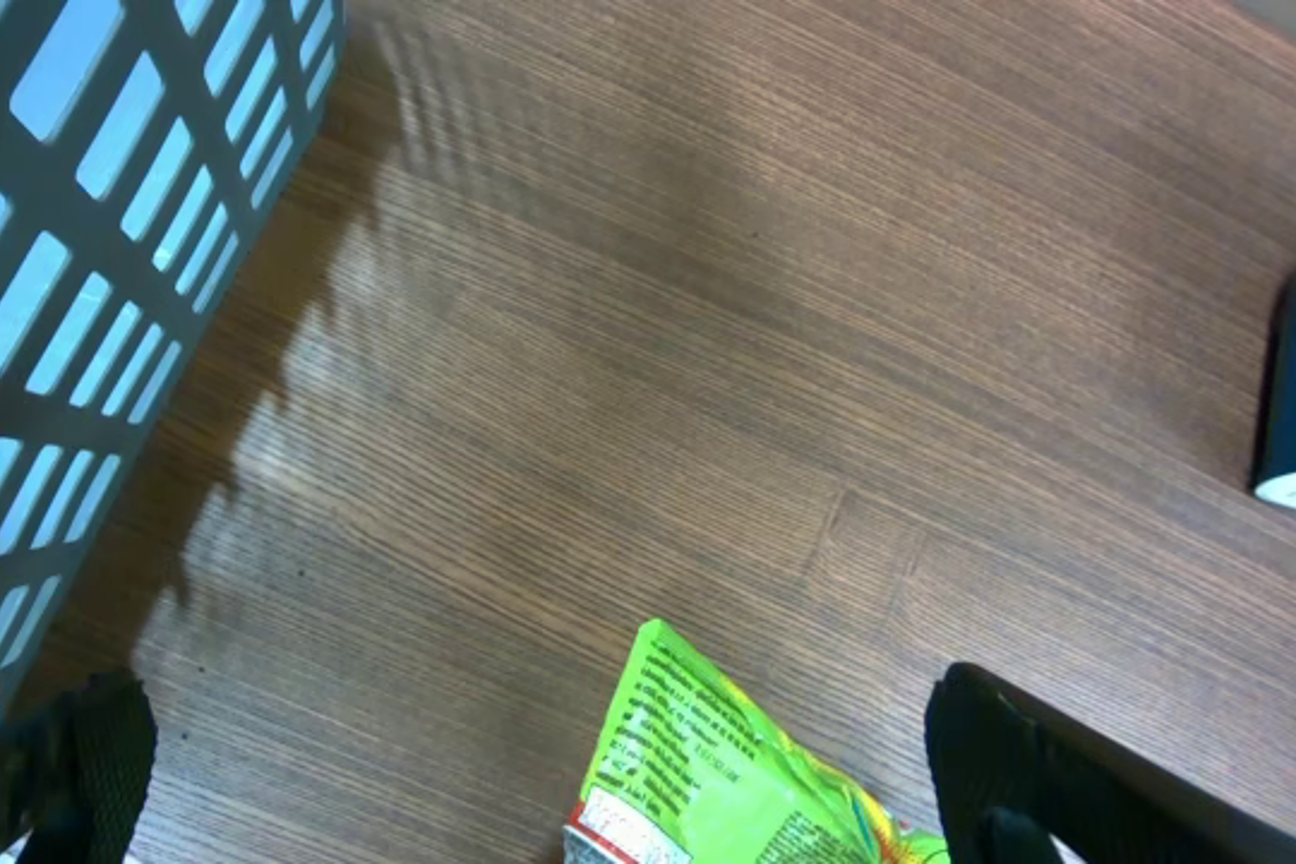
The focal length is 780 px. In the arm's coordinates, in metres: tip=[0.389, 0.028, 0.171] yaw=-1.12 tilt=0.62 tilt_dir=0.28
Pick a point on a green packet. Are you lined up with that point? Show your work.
Green packet: pixel (704, 790)
Spot straight below the gripper: (481, 610)
Offset right in the image ≈ 0.072 m
Offset up in the image ≈ -0.056 m
Image right, in the arm's axes = (cos(yaw), sin(yaw)) = (cos(-1.12), sin(-1.12)) = (0.436, -0.900)
Image up, in the arm's axes = (-sin(yaw), cos(yaw)) = (0.900, 0.436)
Move = offset right * image right + offset up * image up = 0.072 * (0.436, -0.900) + (-0.056) * (0.900, 0.436) = (-0.019, -0.089) m
Goal = tip + move = (0.389, 0.028) + (-0.019, -0.089) = (0.370, -0.061) m
Length of the move = sqrt((-0.019)^2 + (-0.089)^2) = 0.091 m
Lined up (within 0.02 m)? 0.091 >= 0.02, so no
